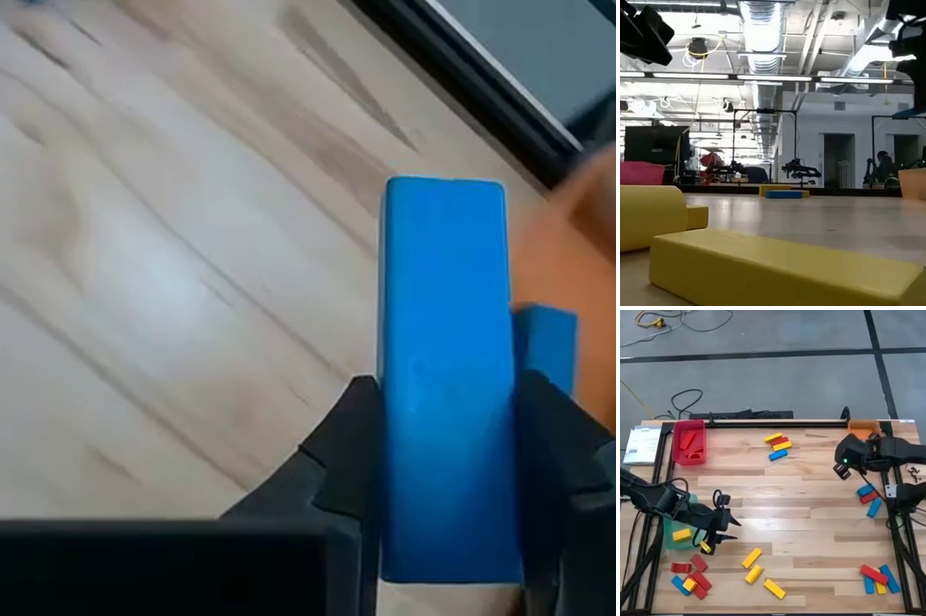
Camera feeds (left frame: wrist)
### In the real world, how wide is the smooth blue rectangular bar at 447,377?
about 2.4 cm

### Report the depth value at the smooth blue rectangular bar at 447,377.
about 9.7 cm

